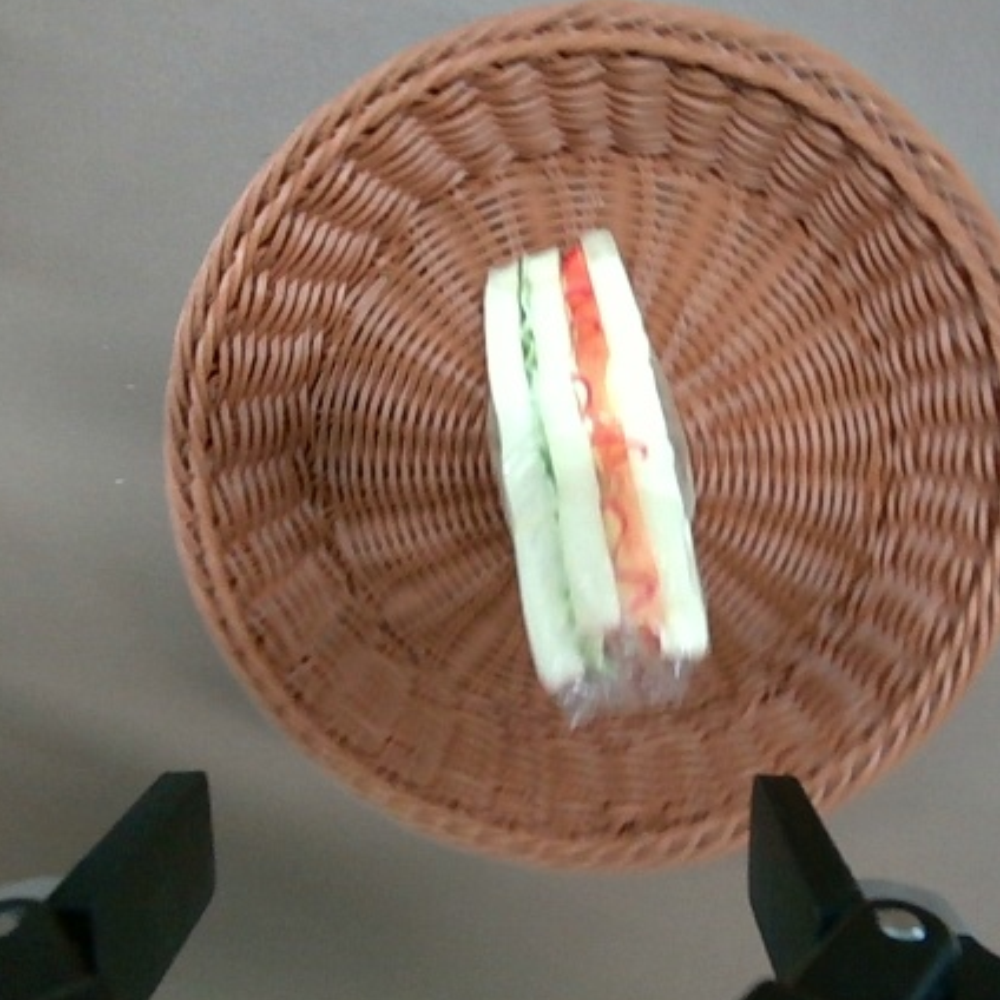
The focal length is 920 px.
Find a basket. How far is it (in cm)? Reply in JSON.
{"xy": [829, 284], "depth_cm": 32.5}
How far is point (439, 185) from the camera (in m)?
0.320
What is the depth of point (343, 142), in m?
0.280
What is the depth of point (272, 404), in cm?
32.9
